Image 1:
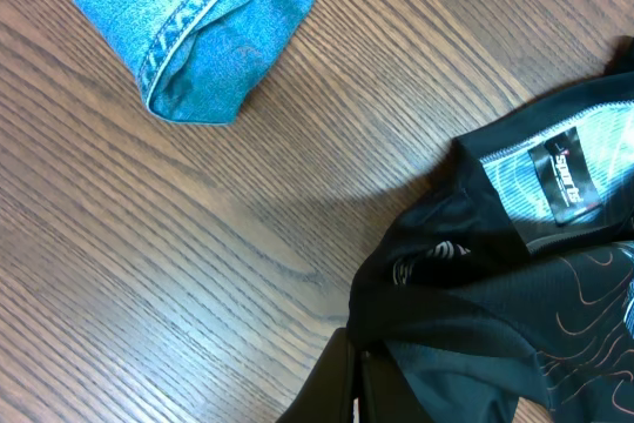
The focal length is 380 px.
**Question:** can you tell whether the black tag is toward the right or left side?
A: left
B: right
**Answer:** B

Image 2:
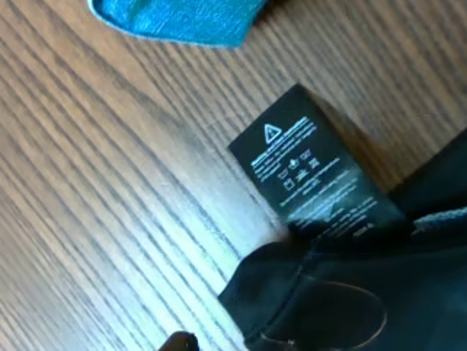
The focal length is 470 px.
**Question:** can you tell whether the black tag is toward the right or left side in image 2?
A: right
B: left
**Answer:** A

